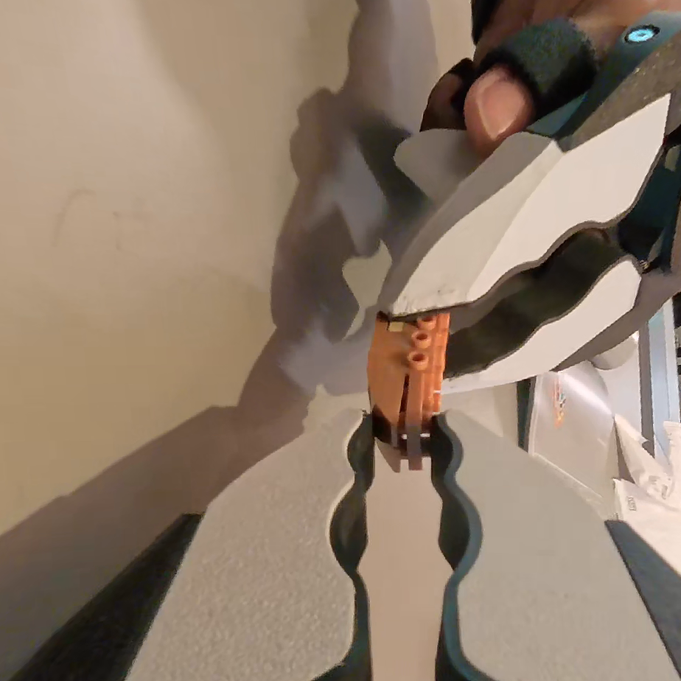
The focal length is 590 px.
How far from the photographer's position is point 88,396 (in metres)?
0.127

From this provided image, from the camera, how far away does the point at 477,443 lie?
110 millimetres

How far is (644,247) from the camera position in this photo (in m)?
0.193

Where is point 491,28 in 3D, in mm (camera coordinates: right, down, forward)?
(60, -114, 249)

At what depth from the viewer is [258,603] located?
7.5 cm

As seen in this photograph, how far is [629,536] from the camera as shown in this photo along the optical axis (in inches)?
3.29

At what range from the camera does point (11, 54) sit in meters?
0.139

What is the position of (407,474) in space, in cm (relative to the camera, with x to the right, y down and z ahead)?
(2.5, 4.9, 20.7)

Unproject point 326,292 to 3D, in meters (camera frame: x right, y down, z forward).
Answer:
(-0.003, -0.013, 0.198)

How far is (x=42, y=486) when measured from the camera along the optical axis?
115 mm

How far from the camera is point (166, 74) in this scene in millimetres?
171

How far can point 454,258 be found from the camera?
14.8cm

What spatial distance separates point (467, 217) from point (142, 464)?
9.3 centimetres
